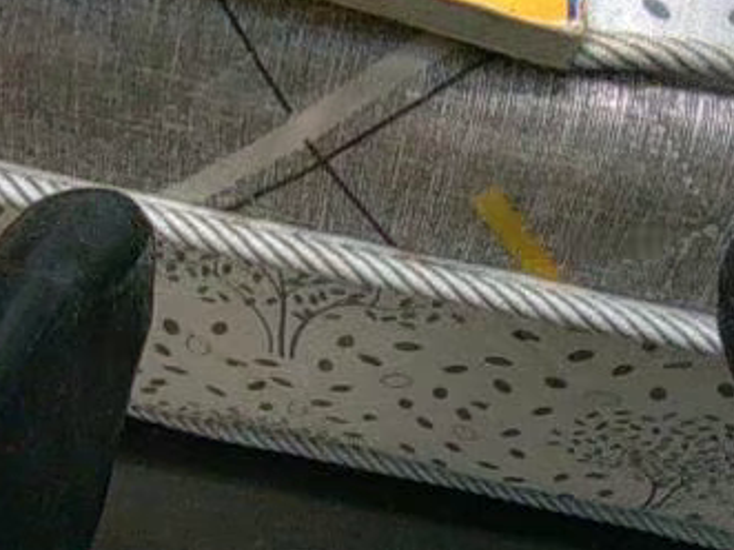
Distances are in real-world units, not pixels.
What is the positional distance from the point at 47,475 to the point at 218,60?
14.9 cm

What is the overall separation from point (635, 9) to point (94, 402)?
6.97 inches

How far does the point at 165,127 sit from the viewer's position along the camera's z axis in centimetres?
22.0

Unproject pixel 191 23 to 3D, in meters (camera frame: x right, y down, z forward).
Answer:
(-0.040, -0.057, 0.201)

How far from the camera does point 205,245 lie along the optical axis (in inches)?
9.31

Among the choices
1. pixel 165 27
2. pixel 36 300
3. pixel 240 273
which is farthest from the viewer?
pixel 240 273

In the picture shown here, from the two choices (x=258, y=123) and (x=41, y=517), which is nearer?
(x=41, y=517)

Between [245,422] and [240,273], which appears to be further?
[245,422]

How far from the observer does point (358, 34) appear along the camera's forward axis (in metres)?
0.201

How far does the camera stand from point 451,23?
0.639ft

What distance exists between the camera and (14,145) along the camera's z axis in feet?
0.752

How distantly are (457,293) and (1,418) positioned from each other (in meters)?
0.177

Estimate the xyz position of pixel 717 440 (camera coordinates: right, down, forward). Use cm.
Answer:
(10.5, 4.9, 27.5)

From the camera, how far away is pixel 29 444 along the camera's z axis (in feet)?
0.227

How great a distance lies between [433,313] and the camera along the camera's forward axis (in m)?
0.245

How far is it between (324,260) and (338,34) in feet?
0.199

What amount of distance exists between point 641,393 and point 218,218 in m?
0.129

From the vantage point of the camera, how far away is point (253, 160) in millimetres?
222

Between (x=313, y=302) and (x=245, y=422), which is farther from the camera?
(x=245, y=422)

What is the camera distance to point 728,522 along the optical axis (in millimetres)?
322

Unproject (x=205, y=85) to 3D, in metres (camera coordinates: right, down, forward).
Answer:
(-0.038, -0.045, 0.211)

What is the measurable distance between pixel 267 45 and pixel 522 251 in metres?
0.081

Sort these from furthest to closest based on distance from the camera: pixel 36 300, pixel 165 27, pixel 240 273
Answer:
1. pixel 240 273
2. pixel 165 27
3. pixel 36 300
